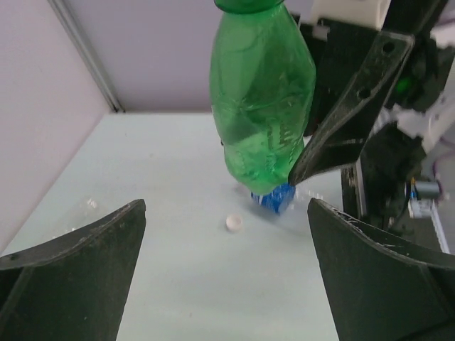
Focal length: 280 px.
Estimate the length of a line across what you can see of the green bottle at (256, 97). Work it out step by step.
Real size ≈ 5.9 cm
Edges: (210, 97), (312, 97)
Size in pixels = 312 - 210 = 102 px
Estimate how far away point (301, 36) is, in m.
0.139
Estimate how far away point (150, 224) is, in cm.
58.7
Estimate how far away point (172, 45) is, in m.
0.750
